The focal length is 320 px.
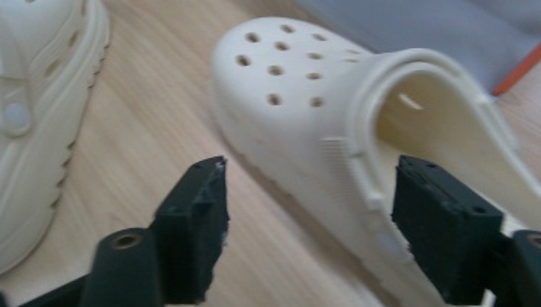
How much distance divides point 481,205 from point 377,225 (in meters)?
0.09

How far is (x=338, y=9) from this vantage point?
0.29 m

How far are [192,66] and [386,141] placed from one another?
6.98 inches

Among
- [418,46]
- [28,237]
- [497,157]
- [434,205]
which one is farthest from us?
[418,46]

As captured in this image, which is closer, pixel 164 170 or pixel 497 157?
pixel 497 157

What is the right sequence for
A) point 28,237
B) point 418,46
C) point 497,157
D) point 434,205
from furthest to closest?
point 418,46
point 28,237
point 497,157
point 434,205

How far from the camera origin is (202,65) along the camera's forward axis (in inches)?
11.15

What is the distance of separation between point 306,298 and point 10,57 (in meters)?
0.23

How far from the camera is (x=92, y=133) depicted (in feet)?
0.86

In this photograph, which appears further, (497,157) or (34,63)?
(34,63)

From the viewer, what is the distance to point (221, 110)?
229mm

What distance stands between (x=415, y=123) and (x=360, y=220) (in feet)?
0.25

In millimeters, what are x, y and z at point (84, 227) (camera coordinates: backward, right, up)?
(-226, -130, -52)

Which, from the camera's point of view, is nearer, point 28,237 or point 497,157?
point 497,157

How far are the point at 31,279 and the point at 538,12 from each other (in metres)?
0.44

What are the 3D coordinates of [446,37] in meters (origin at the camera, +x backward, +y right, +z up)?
(-0.263, 0.149, 0.098)

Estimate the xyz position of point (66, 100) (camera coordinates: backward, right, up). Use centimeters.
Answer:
(-25.0, -15.6, 4.1)

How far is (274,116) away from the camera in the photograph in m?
0.19

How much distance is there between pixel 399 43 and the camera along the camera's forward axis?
0.27 meters

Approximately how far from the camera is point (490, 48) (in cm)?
25.4

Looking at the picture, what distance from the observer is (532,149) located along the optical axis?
0.720ft

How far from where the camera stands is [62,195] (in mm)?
239

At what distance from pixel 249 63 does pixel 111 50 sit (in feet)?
0.55
